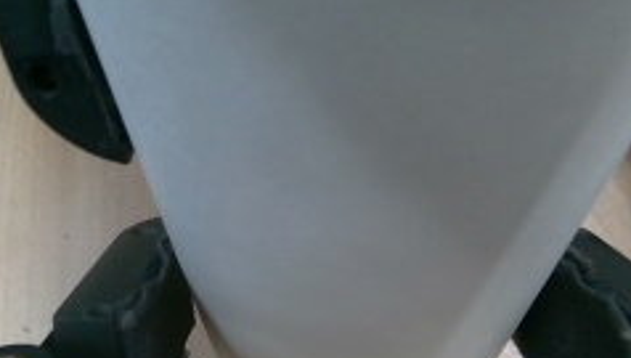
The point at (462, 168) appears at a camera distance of 4.7 centimeters.
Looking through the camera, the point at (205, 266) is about 6.6 centimeters away.
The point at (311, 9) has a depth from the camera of 3.7 centimeters.
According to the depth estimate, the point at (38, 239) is 19.8 centimeters from the camera.
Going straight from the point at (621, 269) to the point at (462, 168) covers 4.5 centimeters.
